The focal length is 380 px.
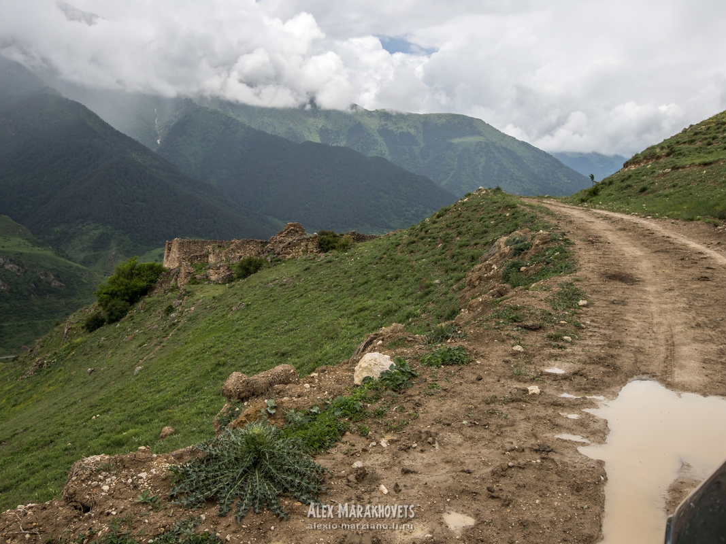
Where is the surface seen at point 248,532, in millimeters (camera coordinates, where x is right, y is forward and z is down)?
(-1049, 3434, 2392)

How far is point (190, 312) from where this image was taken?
942 inches

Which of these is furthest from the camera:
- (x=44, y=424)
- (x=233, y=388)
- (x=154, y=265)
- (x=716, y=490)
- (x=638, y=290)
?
(x=154, y=265)

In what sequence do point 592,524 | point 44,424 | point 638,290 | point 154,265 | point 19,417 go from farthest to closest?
point 154,265 → point 19,417 → point 44,424 → point 638,290 → point 592,524

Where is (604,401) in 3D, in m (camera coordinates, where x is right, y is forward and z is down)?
(3.30, 5.18, 1.77)

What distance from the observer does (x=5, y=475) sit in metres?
11.6

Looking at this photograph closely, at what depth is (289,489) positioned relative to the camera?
3.88m

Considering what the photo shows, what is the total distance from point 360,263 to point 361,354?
12.7 meters

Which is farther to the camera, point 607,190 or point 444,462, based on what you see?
point 607,190

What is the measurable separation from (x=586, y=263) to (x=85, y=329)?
117 ft

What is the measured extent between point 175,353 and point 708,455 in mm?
19258

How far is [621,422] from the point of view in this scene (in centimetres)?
469

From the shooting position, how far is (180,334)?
21.2m

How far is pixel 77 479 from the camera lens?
13.7 feet

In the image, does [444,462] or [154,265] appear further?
[154,265]

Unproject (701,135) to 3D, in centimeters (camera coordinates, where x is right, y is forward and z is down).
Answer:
(2397, 2693, -967)

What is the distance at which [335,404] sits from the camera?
5.64 m

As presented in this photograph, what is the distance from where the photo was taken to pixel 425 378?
20.5ft

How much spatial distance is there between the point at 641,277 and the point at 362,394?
8.38 meters

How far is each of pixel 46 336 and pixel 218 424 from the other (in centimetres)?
4175

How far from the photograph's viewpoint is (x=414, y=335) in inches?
331

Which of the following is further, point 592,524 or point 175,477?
point 175,477

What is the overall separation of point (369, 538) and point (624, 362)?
5071 millimetres
